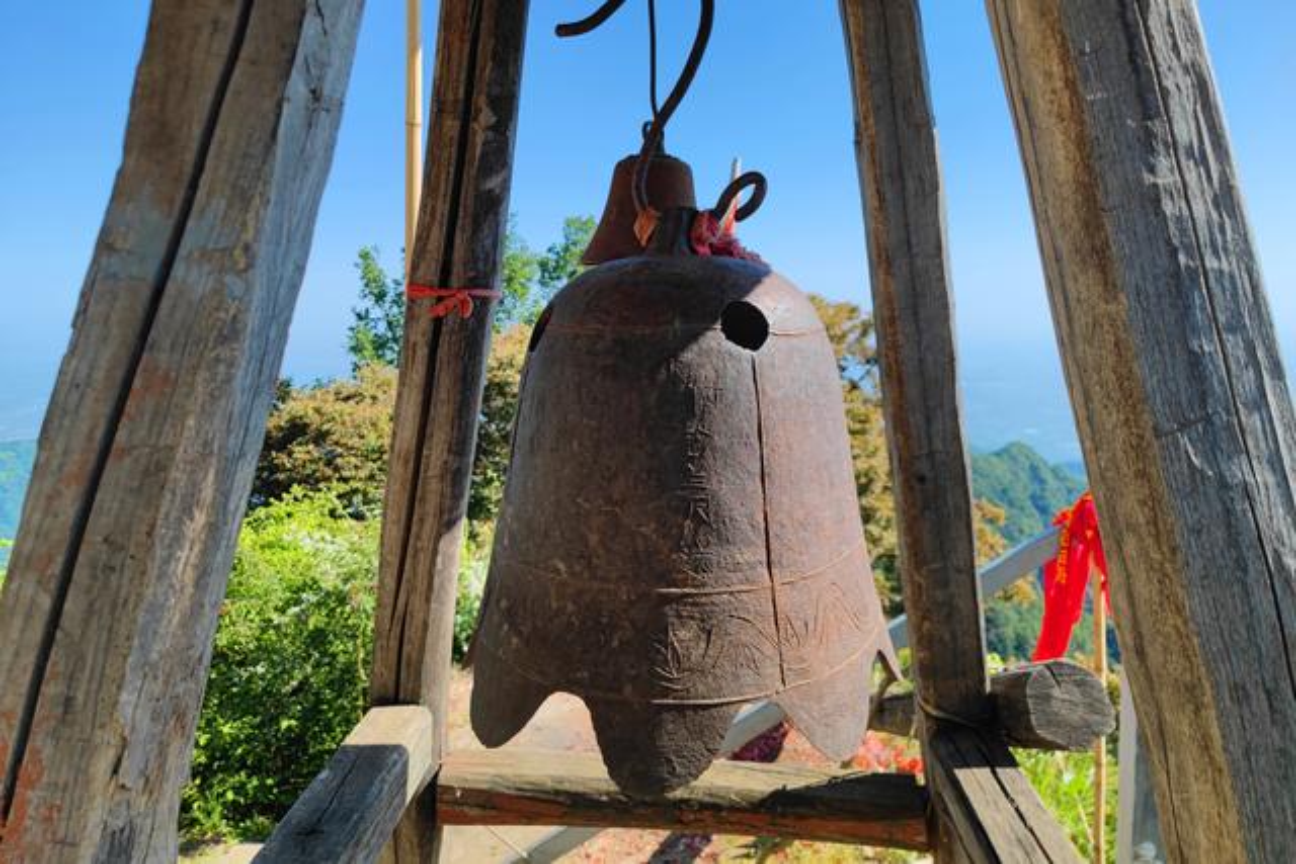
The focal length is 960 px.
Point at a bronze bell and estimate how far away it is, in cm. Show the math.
Location: (679, 521)
Endpoints: (675, 788), (687, 209)
Span in pixels = √((687 - 675)² + (788 - 209)²) = 579 px
Real span ≈ 72.2 cm
Distance from the camera = focal length × real span / span in pixels = 960 × 72.2 / 579 = 119.7 cm
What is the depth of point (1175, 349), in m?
0.822
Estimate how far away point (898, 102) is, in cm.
150.3
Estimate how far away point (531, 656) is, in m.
1.222
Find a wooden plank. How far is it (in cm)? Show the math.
Location: (689, 806)
Endpoints: (438, 786), (924, 814)
Span in pixels = √((924 - 438)² + (814 - 786)²) = 487 px
Real span ≈ 84.6 cm
Distance from the camera = focal length × real span / span in pixels = 960 × 84.6 / 487 = 166.8 cm
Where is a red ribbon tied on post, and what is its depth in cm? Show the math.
Location: (1070, 577)
Endpoints: (1051, 658), (1090, 494)
Span in pixels = √((1090 - 1051)² + (658 - 494)²) = 169 px
Real span ≈ 34.0 cm
Distance from the camera = focal length × real span / span in pixels = 960 × 34.0 / 169 = 193.1 cm
